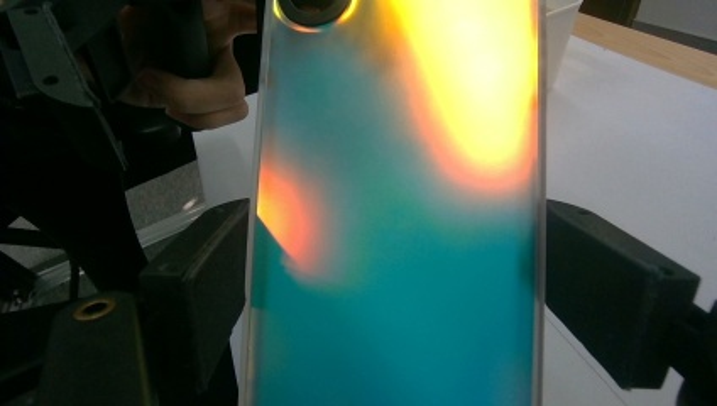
Q: Of the two, the spot at (337, 357) and the spot at (173, 56), which one is farther back?
A: spot at (173, 56)
Q: In this picture, how far from the camera is the spot at (342, 144)? Measure in centimetres. Digits only.
A: 8.3
Q: From the viewpoint of this shot, is the spot at (484, 344) under 4.6 centimeters away? (yes/no)
A: no
